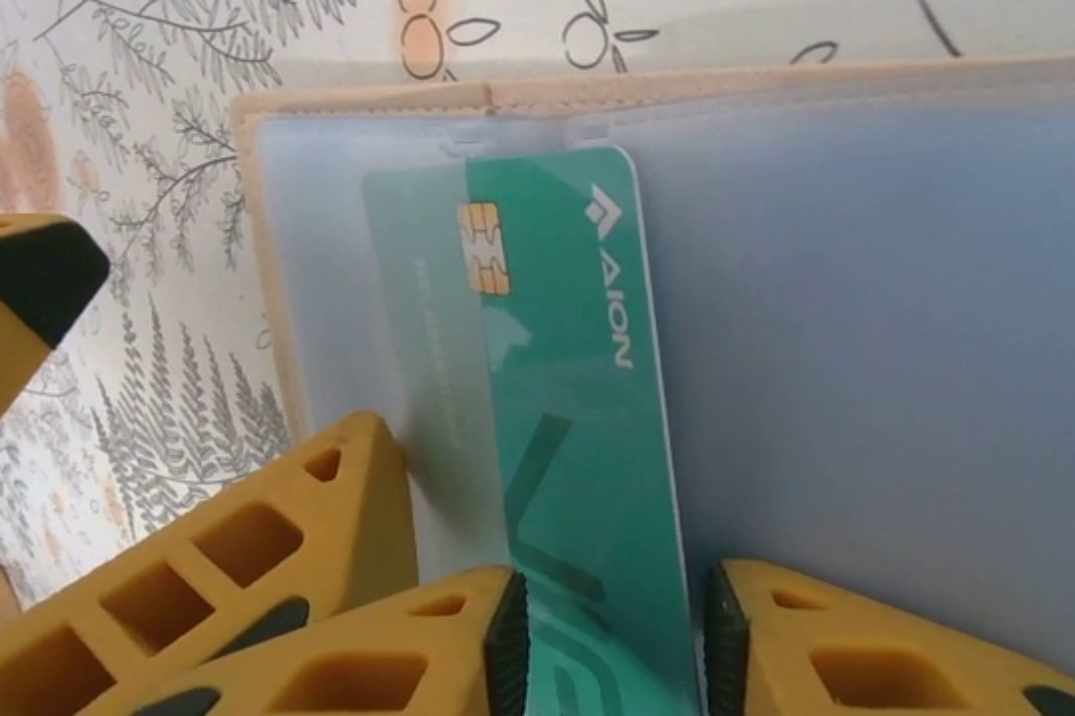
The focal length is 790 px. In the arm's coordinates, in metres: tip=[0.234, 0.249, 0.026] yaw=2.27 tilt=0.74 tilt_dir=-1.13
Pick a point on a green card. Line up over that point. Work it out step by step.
Green card: at (573, 497)
Going straight down, the gripper lands at: (646, 582)
Error right in the picture ~ -0.012 m
Error up in the picture ~ 0.007 m
Picture right, in the arm's axes = (cos(yaw), sin(yaw)) = (cos(2.27), sin(2.27)) = (-0.644, 0.765)
Picture up, in the arm's axes = (-sin(yaw), cos(yaw)) = (-0.765, -0.644)
Move = error right * picture right + error up * picture up = -0.012 * (-0.644, 0.765) + 0.007 * (-0.765, -0.644) = (0.002, -0.014) m
Target = tip + move = (0.234, 0.249) + (0.002, -0.014) = (0.236, 0.235) m
Distance to move = sqrt(0.002**2 + (-0.014)**2) = 0.014 m
Lined up before the move (within 0.02 m)? 0.014 < 0.02, so yes
